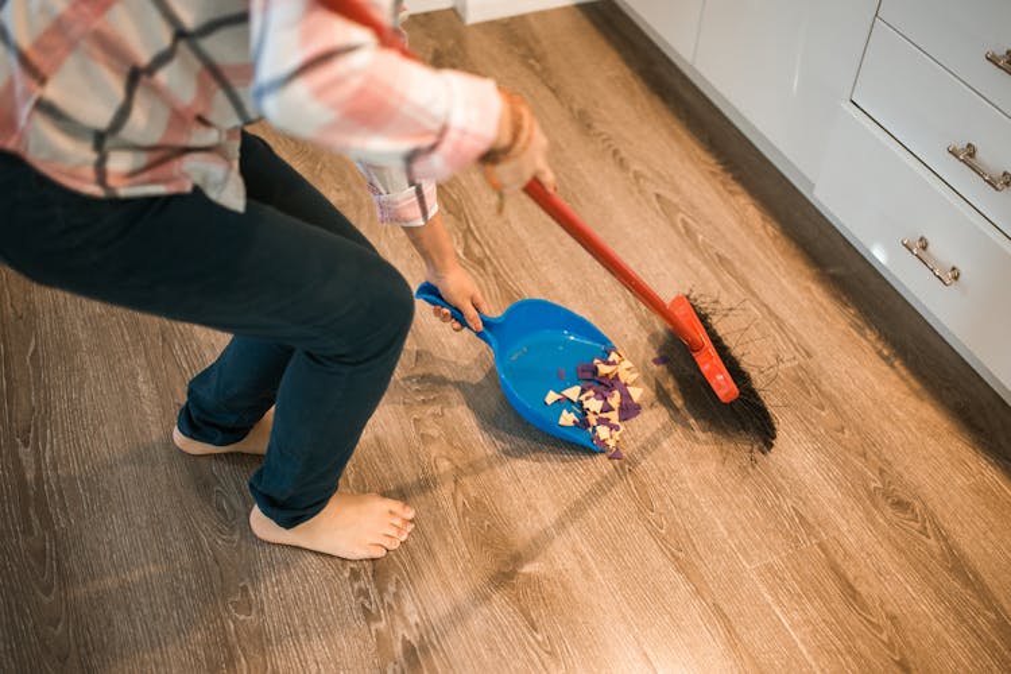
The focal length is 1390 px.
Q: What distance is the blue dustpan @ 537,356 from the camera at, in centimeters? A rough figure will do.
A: 194 centimeters
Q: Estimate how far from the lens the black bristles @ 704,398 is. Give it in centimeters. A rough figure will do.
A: 196 centimeters
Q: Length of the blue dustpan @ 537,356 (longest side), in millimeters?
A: 331 millimeters
